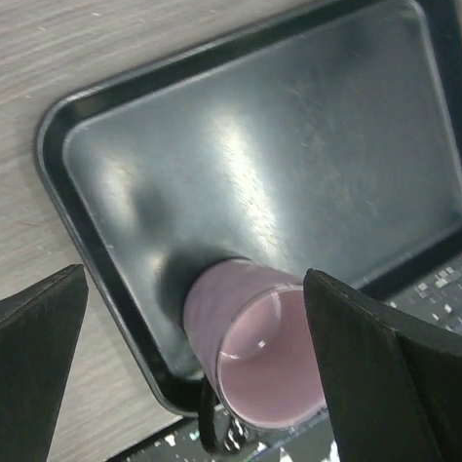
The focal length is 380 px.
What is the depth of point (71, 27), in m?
0.240
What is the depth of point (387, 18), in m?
0.304
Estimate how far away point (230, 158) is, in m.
0.281
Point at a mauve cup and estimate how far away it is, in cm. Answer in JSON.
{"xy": [259, 320], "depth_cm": 29.2}
